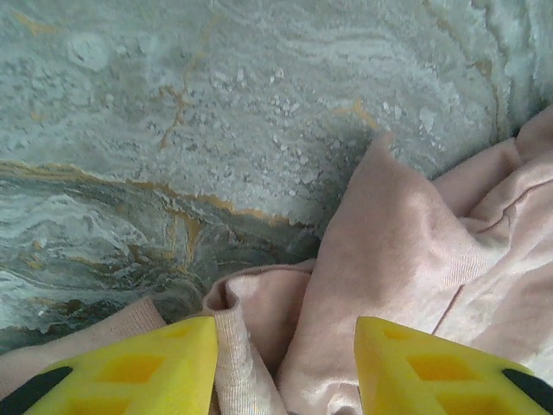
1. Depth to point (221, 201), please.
approx. 12.3 cm
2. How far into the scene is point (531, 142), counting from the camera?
approx. 15.4 cm
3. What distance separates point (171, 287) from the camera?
approx. 12.7 cm
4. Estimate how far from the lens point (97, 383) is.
approx. 6.0 cm
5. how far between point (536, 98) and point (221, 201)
approx. 15.4 cm
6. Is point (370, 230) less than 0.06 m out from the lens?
no
